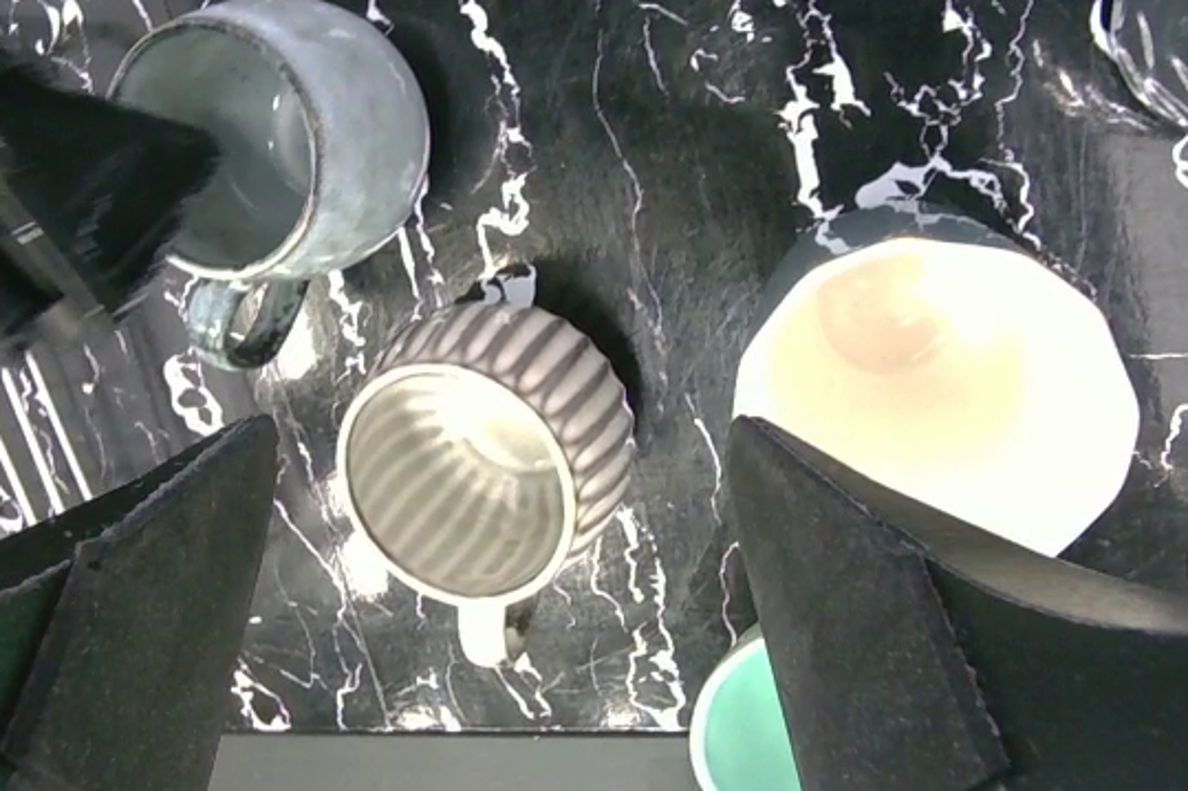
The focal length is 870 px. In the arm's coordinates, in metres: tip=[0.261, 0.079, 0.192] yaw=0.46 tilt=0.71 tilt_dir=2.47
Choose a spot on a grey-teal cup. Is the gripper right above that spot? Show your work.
Grey-teal cup: pixel (1008, 391)
Where the gripper would land: (674, 263)
Gap right in the image ≈ 0.092 m
Gap up in the image ≈ -0.005 m
Image right, in the arm's axes = (cos(yaw), sin(yaw)) = (cos(0.46), sin(0.46)) = (0.896, 0.444)
Image up, in the arm's axes = (-sin(yaw), cos(yaw)) = (-0.444, 0.896)
Move = gap right × image right + gap up × image up = 0.092 × (0.896, 0.444) + (-0.005) × (-0.444, 0.896) = (0.085, 0.036) m
Goal = tip + move = (0.261, 0.079) + (0.085, 0.036) = (0.346, 0.115) m
Distance to move = √(0.085² + 0.036²) = 0.092 m
Lined up (within 0.02 m)? 0.092 ≥ 0.02, so no
